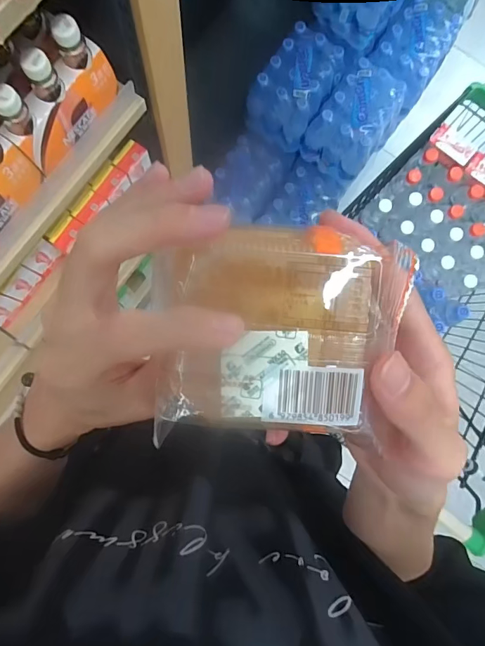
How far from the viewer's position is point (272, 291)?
16.3cm

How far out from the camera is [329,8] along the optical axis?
1.110 m

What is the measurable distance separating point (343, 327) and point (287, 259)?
0.116 ft

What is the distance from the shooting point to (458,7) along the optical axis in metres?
1.167

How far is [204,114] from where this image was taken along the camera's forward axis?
1.782m

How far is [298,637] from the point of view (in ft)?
0.712

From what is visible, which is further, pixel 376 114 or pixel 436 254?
pixel 376 114

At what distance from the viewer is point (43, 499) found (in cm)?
31.7

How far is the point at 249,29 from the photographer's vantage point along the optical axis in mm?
1521

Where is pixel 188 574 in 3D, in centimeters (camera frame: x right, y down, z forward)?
(-3.1, 14.2, 23.5)

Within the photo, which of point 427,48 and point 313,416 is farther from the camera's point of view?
point 427,48

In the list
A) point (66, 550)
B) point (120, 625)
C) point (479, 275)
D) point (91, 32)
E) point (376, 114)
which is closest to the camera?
point (120, 625)

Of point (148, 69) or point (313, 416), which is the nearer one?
point (313, 416)

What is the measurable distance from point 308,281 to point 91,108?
57.4 centimetres

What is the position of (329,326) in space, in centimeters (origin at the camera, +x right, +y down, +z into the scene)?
(3.5, 0.1, 16.6)

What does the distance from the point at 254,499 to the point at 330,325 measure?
0.220 m

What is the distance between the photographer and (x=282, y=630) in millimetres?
220

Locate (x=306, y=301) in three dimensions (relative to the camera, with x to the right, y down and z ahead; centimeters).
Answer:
(2.5, -0.8, 16.3)

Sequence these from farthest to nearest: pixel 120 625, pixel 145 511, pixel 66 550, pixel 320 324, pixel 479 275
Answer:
pixel 479 275 > pixel 145 511 > pixel 66 550 > pixel 120 625 > pixel 320 324

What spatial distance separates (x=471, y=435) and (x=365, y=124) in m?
0.837

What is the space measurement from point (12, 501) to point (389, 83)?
1269mm

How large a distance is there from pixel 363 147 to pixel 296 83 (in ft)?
0.814

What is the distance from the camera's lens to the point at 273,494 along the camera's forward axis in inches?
13.60
